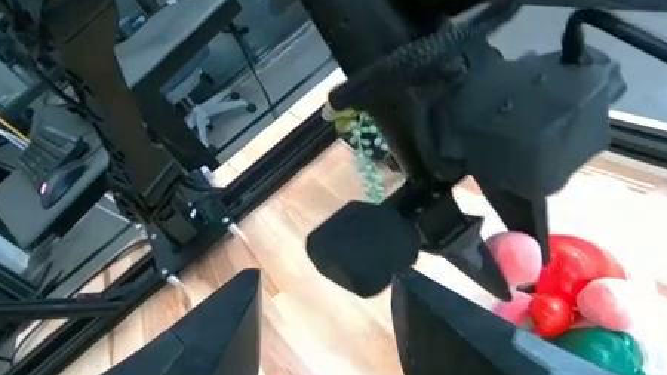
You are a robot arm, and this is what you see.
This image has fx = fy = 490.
Operator: wrist view, how much up or down to line the jaws with the green pepper at 602,346 (cm)?
Robot: down: 11.4 centimeters
Operator: distance from camera to the green pepper at 602,346 (cm)?
Robot: 27.2 centimeters
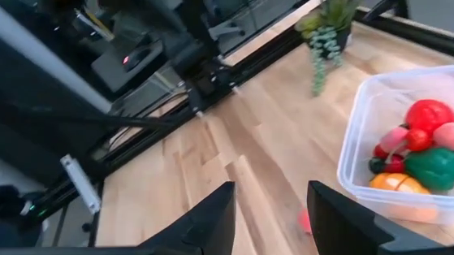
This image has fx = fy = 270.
Operator: distance from camera to the green pepper at 432,165 (cm)?
Robot: 28.0 centimeters
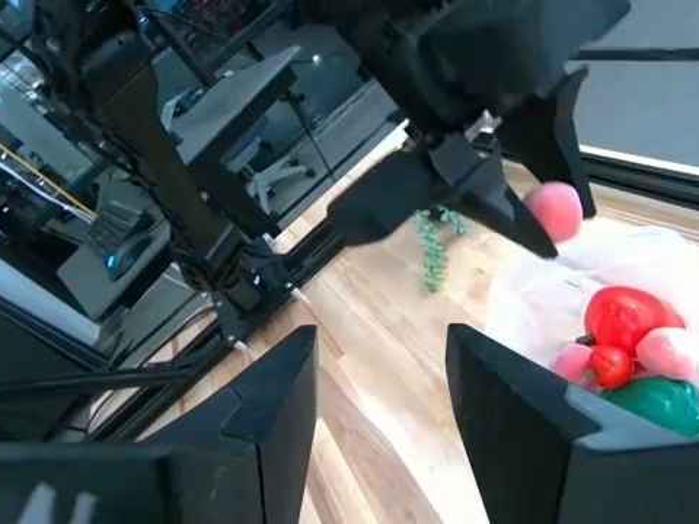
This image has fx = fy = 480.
Operator: distance from camera to the small pink ball at 554,201 (cm)?
Robot: 25.0 centimeters
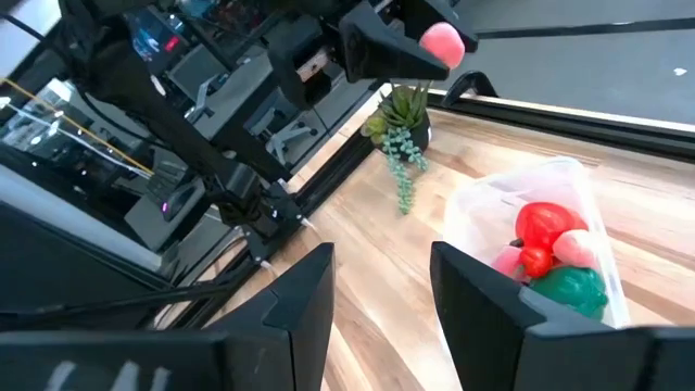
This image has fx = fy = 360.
Operator: distance from camera to the green pepper at 570,286 (cm)?
Robot: 27.3 centimeters
